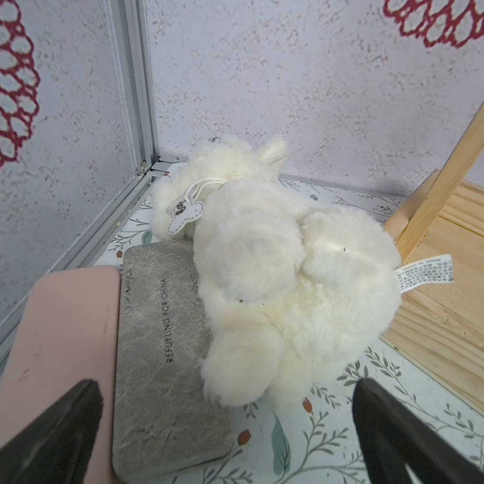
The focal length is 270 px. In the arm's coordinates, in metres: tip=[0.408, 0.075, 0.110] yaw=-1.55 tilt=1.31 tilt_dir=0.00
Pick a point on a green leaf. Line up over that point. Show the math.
Green leaf: pixel (280, 446)
Going straight down, the gripper lands at: (225, 454)
Error right in the image ≈ 0.036 m
Error up in the image ≈ 0.009 m
Image right, in the arm's axes = (cos(yaw), sin(yaw)) = (cos(-1.55), sin(-1.55)) = (0.021, -1.000)
Image up, in the arm's axes = (-sin(yaw), cos(yaw)) = (1.000, 0.021)
Move = error right × image right + error up × image up = 0.036 × (0.021, -1.000) + 0.009 × (1.000, 0.021) = (0.010, -0.036) m
Goal = tip + move = (0.408, 0.075) + (0.010, -0.036) = (0.418, 0.039) m
Length of the move = √(0.010² + (-0.036)²) = 0.037 m
Lined up before the move (within 0.02 m)? 0.037 ≥ 0.02, so no
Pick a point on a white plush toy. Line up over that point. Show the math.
White plush toy: pixel (296, 263)
Going straight down, the gripper lands at: (225, 454)
Error right in the image ≈ 0.031 m
Error up in the image ≈ 0.057 m
Image right, in the arm's axes = (cos(yaw), sin(yaw)) = (cos(-1.55), sin(-1.55)) = (0.021, -1.000)
Image up, in the arm's axes = (-sin(yaw), cos(yaw)) = (1.000, 0.021)
Move = error right × image right + error up × image up = 0.031 × (0.021, -1.000) + 0.057 × (1.000, 0.021) = (0.058, -0.030) m
Goal = tip + move = (0.408, 0.075) + (0.058, -0.030) = (0.466, 0.045) m
Length of the move = √(0.058² + (-0.030)²) = 0.065 m
Lined up before the move (within 0.02 m)? 0.065 ≥ 0.02, so no
